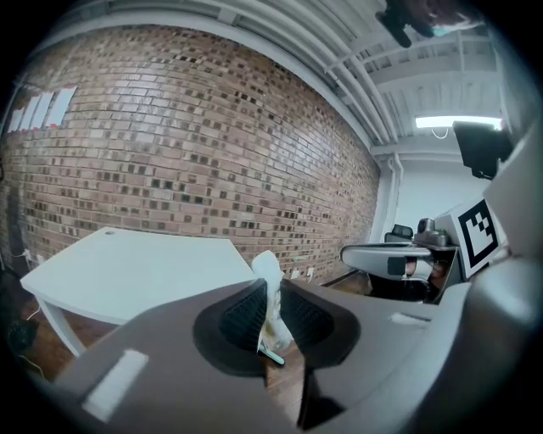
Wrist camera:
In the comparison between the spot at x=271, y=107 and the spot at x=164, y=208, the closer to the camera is the spot at x=164, y=208.
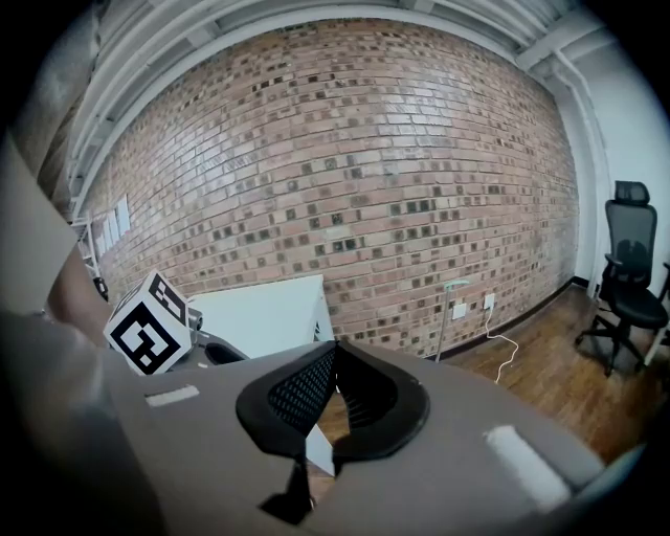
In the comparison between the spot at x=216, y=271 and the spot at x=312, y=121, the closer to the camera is the spot at x=312, y=121.
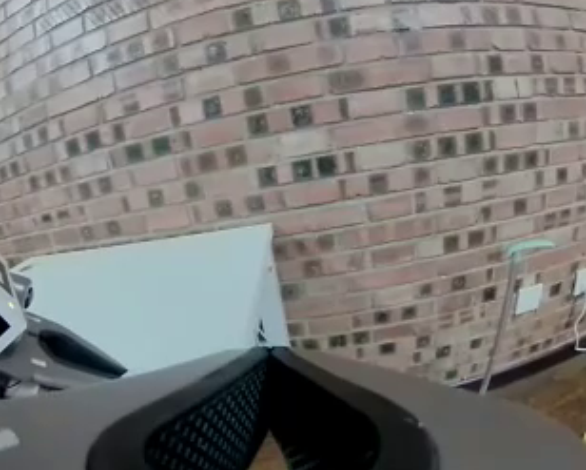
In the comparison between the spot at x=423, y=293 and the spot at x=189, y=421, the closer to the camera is the spot at x=189, y=421.
